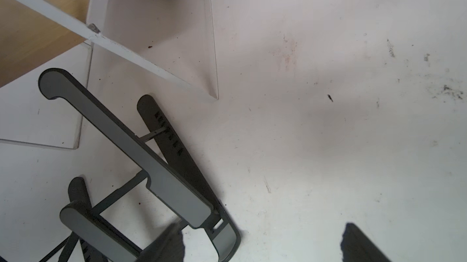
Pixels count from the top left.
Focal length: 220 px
Tell me the along-axis distance from the gripper's tips to the stand at <150, 159>. 10.7 cm
Which way should I jog the tool to line it up with the stand at <150, 159>, left or right? left
